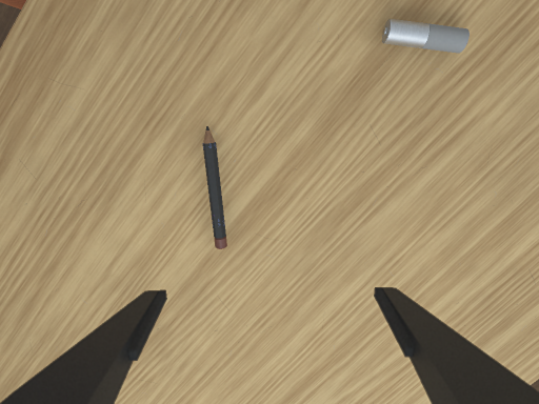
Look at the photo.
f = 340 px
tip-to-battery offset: 9.7 centimeters to the right, then 10.1 centimeters up, then 12.5 centimeters forward
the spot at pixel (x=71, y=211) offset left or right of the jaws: 15.0 centimeters to the left
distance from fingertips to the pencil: 13.5 centimeters
